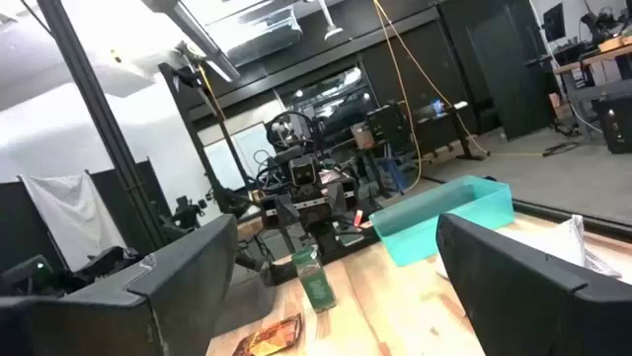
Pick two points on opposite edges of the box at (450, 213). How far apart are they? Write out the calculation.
Real span ≈ 25.0 cm
Endpoints: (382, 242), (509, 189)
Span in the image = √((509 - 382)² + (242 - 189)²) = 138 px
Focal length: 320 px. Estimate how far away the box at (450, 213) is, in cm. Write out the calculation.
Depth = focal length · real span / span in the image = 320 · 25.0 / 138 = 58.0 cm
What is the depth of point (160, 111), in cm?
376.6
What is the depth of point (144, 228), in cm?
67.0
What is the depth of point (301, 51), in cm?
467.4
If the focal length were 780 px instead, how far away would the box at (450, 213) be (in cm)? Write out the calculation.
Depth = focal length · real span / span in the image = 780 · 25.0 / 138 = 141.3 cm
